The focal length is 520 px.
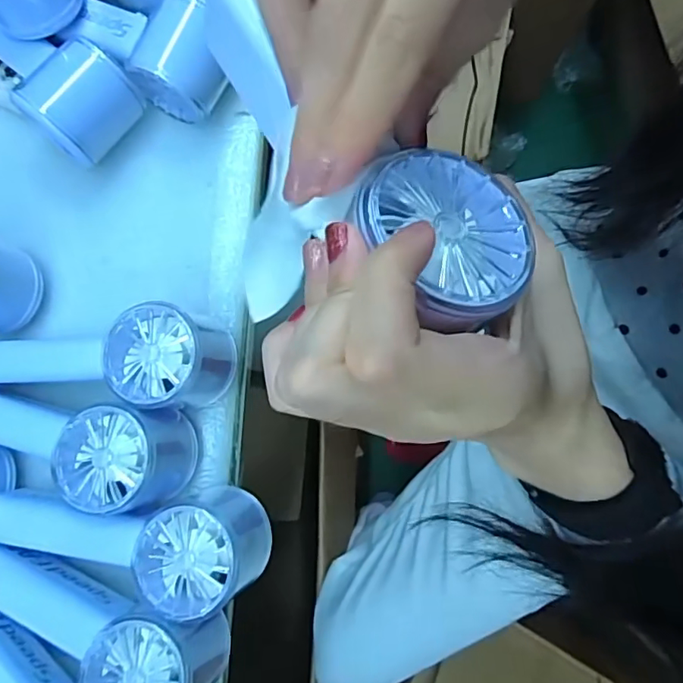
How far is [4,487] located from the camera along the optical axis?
11.90 inches

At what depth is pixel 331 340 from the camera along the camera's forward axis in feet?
0.418

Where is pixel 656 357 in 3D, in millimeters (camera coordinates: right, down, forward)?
(201, 10, 334)

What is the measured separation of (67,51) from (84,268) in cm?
13.2

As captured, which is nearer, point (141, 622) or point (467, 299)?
point (467, 299)

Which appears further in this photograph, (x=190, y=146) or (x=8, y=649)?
(x=190, y=146)

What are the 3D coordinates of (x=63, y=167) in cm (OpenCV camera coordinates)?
(-18.9, -11.8, 34.4)

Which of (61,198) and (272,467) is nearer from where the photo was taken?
(61,198)

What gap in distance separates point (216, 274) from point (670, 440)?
31.3 cm

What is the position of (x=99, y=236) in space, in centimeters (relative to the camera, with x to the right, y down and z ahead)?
(-16.0, -7.0, 33.8)

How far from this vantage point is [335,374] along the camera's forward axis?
0.124 meters

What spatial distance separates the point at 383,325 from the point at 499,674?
88.5cm

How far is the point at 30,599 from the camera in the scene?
0.284m

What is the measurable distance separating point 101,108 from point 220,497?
0.809 ft

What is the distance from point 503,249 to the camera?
0.514ft

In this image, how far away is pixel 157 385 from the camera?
28.2 centimetres

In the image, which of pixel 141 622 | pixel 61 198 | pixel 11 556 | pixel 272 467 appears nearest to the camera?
pixel 141 622

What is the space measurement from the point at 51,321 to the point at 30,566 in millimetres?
143

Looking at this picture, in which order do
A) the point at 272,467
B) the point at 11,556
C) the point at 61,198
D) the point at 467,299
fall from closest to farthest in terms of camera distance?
the point at 467,299 < the point at 11,556 < the point at 61,198 < the point at 272,467

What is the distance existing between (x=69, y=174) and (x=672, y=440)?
1.423 feet

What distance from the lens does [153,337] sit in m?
0.284

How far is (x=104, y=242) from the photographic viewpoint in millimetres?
338

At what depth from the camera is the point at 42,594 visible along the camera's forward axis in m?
0.285
